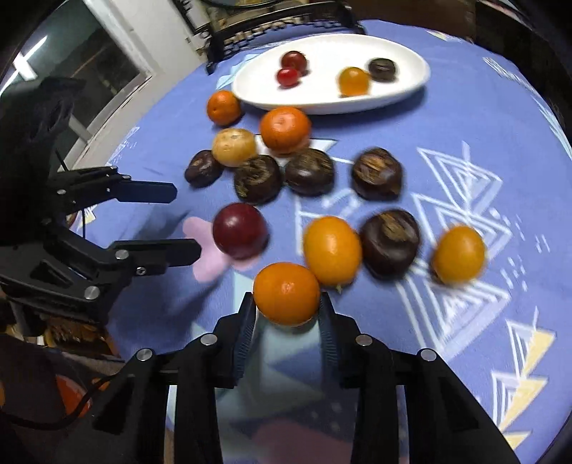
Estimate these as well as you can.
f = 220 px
[request] the spot at pixel (439, 306) further from lens than the spot at pixel (420, 133)
[reply] No
[request] Locate a small orange and estimate the distance from the camera (m). Write 'none' for anything that's not in the picture.
[reply] (286, 293), 0.102 m
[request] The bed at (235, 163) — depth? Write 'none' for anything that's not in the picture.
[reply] none
[request] What's the depth to the dark red plum at (240, 230)? Write 'none' for anything that's not in the picture.
[reply] 0.140 m
[request] distance camera the white plate at (322, 104)
Write 'none' for anything that's not in the picture.
[reply] 0.160 m
[request] How far off is the spot at pixel (393, 262) from whoever took this picture?
[reply] 0.112 m
